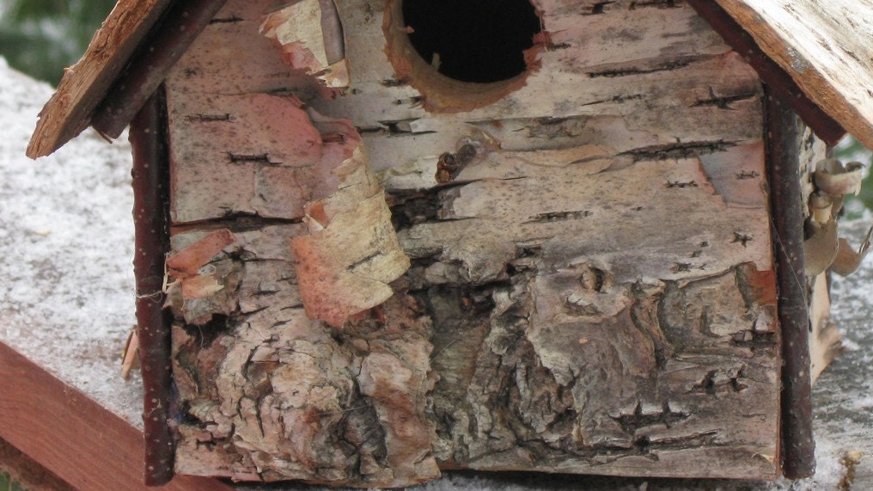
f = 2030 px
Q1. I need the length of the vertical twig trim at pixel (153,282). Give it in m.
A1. 0.09 m

